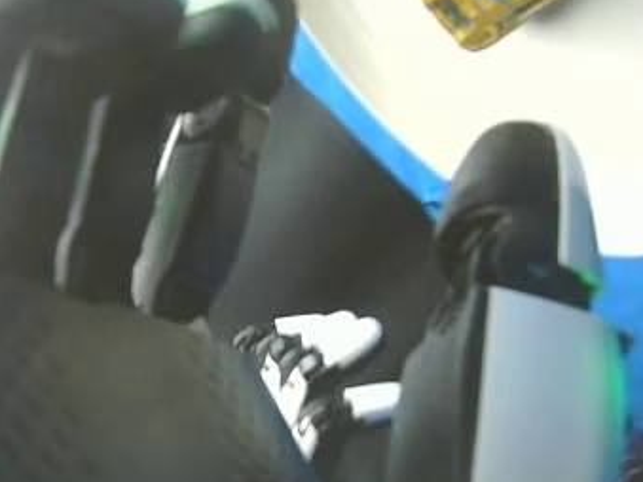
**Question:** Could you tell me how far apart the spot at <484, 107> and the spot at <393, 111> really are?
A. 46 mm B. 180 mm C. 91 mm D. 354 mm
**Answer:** A

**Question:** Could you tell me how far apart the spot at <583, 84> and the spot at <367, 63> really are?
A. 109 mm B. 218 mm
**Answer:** A

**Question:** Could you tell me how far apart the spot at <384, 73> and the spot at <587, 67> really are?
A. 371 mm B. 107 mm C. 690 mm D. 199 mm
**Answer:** B

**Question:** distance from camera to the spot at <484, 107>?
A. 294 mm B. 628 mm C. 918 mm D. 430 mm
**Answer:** A

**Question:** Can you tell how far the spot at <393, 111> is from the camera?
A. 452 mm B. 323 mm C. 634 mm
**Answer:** B

